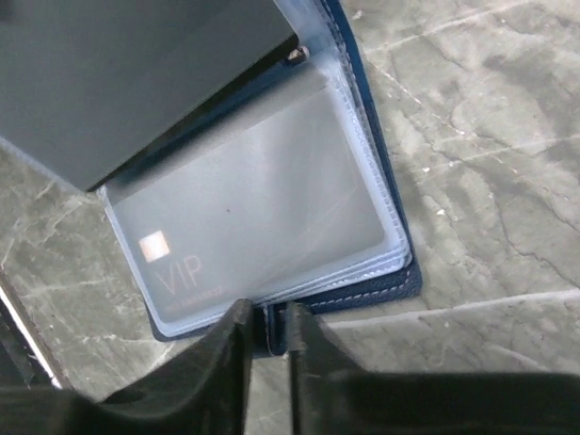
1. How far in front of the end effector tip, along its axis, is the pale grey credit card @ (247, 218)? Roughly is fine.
2 cm.
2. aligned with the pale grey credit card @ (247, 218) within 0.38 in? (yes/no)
No.
